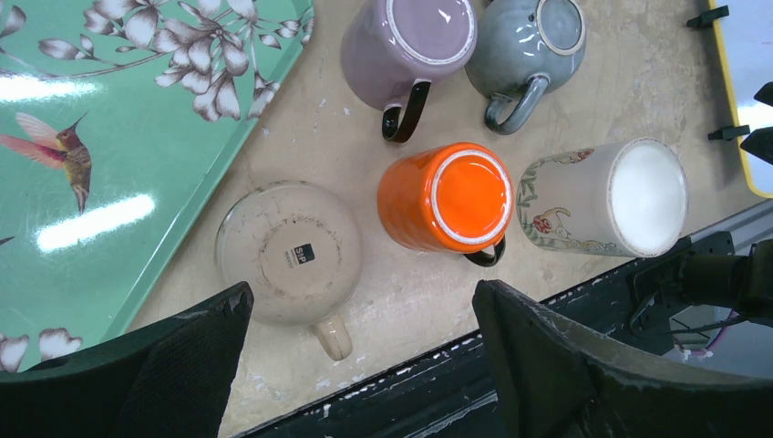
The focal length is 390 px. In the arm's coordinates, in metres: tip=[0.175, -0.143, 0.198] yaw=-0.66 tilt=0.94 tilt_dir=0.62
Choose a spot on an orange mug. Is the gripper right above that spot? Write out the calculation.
Orange mug: at (447, 186)
Spot straight below the gripper: (318, 270)
Offset right in the image: about 0.093 m
Offset up in the image: about 0.058 m
Image right, in the arm's axes = (cos(yaw), sin(yaw)) = (cos(-0.66), sin(-0.66)) = (0.790, -0.613)
Image up, in the arm's axes = (-sin(yaw), cos(yaw)) = (0.613, 0.790)
Move = offset right * image right + offset up * image up = 0.093 * (0.790, -0.613) + 0.058 * (0.613, 0.790) = (0.109, -0.011) m
Target = tip + move = (0.175, -0.143) + (0.109, -0.011) = (0.284, -0.154) m
Length of the move = sqrt(0.109^2 + (-0.011)^2) = 0.110 m
Lined up (within 0.02 m)? 0.110 >= 0.02, so no
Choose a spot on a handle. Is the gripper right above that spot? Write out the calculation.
Handle: at (510, 125)
Spot straight below the gripper: (318, 270)
Offset right in the image: about 0.175 m
Offset up in the image: about 0.122 m
Image right, in the arm's axes = (cos(yaw), sin(yaw)) = (cos(-0.66), sin(-0.66)) = (0.790, -0.613)
Image up, in the arm's axes = (-sin(yaw), cos(yaw)) = (0.613, 0.790)
Move = offset right * image right + offset up * image up = 0.175 * (0.790, -0.613) + 0.122 * (0.613, 0.790) = (0.213, -0.011) m
Target = tip + move = (0.175, -0.143) + (0.213, -0.011) = (0.388, -0.154) m
Length of the move = sqrt(0.213^2 + (-0.011)^2) = 0.213 m
Lined up (within 0.02 m)? 0.213 >= 0.02, so no
